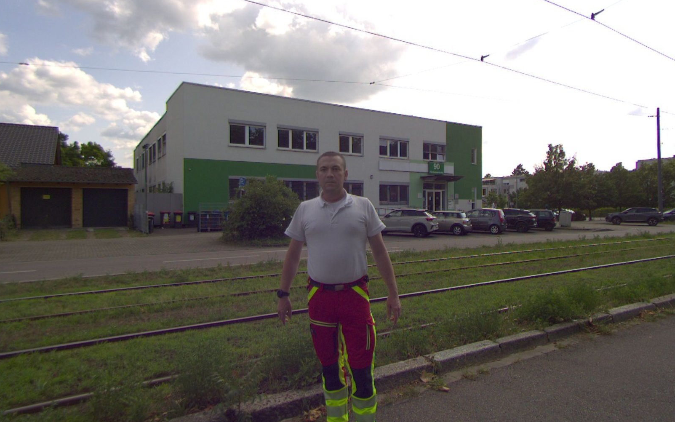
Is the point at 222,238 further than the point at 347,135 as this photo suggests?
No

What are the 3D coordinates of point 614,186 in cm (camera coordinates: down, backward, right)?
(-297, -5121, 3442)

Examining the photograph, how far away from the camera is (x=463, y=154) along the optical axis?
4135cm

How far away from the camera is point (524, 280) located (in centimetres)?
787

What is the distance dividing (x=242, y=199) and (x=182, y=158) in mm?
10815

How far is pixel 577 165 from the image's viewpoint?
42.4 m

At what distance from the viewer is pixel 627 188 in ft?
168

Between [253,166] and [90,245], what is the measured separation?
14.7m

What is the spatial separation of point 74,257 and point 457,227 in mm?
19110

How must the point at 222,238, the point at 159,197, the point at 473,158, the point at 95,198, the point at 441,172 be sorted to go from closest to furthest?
1. the point at 222,238
2. the point at 95,198
3. the point at 159,197
4. the point at 441,172
5. the point at 473,158

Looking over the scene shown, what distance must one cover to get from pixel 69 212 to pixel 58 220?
740mm

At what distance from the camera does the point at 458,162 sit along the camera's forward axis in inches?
1609

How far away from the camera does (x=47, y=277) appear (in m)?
7.92

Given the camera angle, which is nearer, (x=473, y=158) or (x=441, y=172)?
(x=441, y=172)

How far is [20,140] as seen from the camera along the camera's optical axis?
2848 cm

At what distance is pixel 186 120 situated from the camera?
2726 centimetres

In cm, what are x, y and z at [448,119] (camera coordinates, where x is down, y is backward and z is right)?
(-857, -3993, 1078)

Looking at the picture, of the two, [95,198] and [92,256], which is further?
[95,198]

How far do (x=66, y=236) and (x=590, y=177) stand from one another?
150 ft

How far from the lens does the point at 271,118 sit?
1198 inches

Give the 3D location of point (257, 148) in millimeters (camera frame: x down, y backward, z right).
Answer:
(-4377, -29885, -5786)

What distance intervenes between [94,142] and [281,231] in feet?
154

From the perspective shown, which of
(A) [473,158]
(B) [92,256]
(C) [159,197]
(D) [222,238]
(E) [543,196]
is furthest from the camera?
(E) [543,196]
